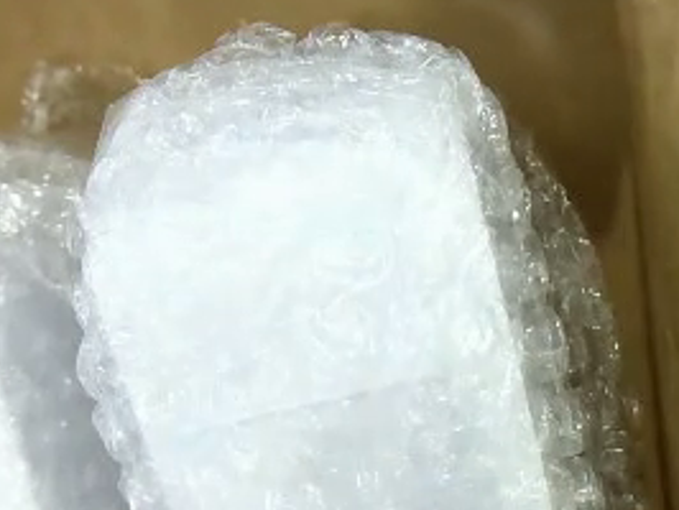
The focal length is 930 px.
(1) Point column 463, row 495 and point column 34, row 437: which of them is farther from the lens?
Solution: point column 34, row 437
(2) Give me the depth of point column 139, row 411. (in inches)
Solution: 4.2
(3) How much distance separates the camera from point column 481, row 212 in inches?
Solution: 3.9
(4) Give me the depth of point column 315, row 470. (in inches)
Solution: 4.1
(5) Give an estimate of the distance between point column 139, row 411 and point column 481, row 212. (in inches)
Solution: 1.8
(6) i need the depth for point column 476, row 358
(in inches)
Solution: 4.0
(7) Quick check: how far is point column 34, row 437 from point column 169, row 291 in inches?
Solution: 2.6
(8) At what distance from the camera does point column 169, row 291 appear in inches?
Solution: 4.1
